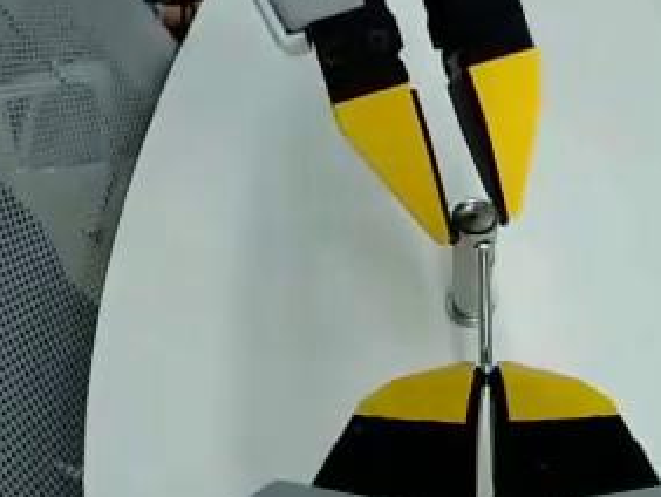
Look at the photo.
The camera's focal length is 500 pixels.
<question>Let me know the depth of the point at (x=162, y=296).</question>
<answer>About 216 millimeters.</answer>
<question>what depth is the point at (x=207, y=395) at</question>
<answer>About 188 millimeters.</answer>
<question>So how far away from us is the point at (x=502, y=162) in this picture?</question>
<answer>About 126 millimeters.</answer>
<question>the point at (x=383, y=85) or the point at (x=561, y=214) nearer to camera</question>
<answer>The point at (x=383, y=85).</answer>
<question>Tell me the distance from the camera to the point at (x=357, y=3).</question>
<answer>About 113 millimeters.</answer>
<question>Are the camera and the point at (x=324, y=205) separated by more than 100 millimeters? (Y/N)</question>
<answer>Y.</answer>
